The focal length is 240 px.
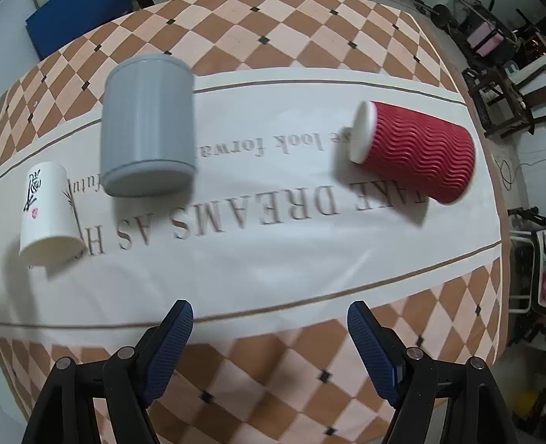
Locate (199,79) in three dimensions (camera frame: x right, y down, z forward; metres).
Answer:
(-0.078, -0.157, 0.220)

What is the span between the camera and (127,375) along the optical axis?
53 mm

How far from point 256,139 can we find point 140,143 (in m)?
0.11

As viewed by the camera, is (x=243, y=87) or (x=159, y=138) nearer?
(x=159, y=138)

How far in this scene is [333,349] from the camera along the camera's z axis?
0.20m

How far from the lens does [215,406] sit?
0.18 metres

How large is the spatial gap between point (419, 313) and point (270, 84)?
0.30 metres

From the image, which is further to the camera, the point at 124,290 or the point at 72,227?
the point at 124,290

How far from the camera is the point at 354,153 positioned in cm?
20.7

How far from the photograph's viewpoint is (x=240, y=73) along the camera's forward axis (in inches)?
8.86

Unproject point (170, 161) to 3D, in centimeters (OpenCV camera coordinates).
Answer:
(-6.7, -4.1, 14.6)

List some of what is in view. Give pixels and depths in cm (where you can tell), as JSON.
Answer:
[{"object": "white lettered band", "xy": [272, 248]}, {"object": "checkered cloth", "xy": [291, 26]}, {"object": "grey mug", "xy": [149, 126], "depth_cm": 13.7}, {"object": "white calligraphy cup", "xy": [51, 213]}, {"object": "red ribbed cup", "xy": [416, 155], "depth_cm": 16.8}]

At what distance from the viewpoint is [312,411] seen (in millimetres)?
192

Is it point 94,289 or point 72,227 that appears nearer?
point 72,227

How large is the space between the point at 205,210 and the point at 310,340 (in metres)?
0.15

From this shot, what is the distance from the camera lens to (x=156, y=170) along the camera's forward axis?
0.14m

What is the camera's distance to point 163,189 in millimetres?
186

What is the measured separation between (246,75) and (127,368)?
0.27 m
